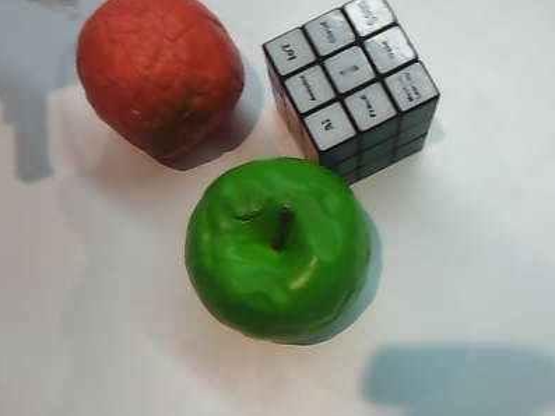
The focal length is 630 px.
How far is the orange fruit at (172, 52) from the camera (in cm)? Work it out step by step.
Actual span: about 6.6 cm
Edge pixels: (104, 121), (211, 14)
Span in pixels = sqrt((211 - 104)^2 + (121 - 14)^2) = 151 px
Depth = focal length * actual span / span in pixels = 630 * 6.6 / 151 = 27.5 cm
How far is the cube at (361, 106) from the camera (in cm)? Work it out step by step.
Actual span: about 7.6 cm
Edge pixels: (315, 18), (391, 163)
Span in pixels = sqrt((391 - 315)^2 + (163 - 18)^2) = 164 px
Depth = focal length * actual span / span in pixels = 630 * 7.6 / 164 = 29.2 cm
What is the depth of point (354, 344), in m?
0.310
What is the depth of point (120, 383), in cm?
31.4
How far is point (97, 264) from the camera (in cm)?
32.3
